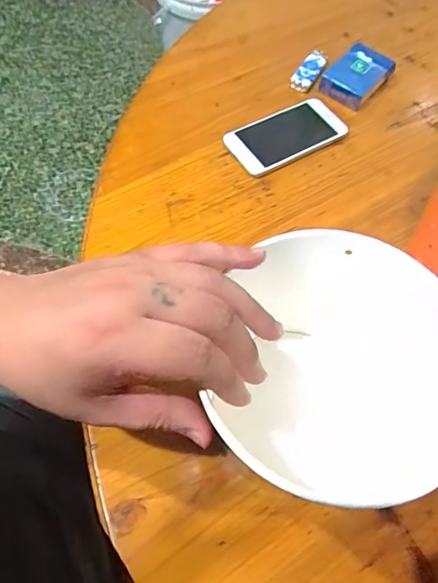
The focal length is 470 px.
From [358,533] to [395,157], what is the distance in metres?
0.38

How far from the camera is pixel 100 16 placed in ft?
5.77

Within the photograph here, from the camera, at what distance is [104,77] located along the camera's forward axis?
1.62 metres

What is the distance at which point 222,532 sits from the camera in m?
0.34

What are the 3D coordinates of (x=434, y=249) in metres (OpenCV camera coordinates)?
(0.165, -0.032, 0.359)

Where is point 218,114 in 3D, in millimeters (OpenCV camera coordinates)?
(0, -201, 532)

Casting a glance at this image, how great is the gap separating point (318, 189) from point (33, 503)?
1.259 feet

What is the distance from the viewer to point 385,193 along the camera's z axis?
0.49 meters

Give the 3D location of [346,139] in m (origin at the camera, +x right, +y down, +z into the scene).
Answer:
(0.142, -0.170, 0.523)

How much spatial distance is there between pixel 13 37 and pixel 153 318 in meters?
1.93

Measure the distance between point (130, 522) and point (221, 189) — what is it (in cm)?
31.2

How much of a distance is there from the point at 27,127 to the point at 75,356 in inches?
58.89

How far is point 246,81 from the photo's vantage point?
55.9 cm

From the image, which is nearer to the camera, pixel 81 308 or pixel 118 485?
pixel 81 308

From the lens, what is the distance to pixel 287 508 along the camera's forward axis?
0.34 m

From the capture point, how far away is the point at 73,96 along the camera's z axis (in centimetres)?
157.4

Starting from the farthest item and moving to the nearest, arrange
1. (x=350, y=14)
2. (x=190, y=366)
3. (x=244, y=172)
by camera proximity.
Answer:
(x=350, y=14)
(x=244, y=172)
(x=190, y=366)

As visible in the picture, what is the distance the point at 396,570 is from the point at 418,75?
546 millimetres

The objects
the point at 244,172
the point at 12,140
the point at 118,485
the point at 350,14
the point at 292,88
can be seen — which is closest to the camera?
the point at 118,485

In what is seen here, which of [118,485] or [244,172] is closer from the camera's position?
[118,485]

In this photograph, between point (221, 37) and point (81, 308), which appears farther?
point (221, 37)

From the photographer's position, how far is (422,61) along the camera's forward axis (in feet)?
1.98

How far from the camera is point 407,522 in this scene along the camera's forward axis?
345 mm
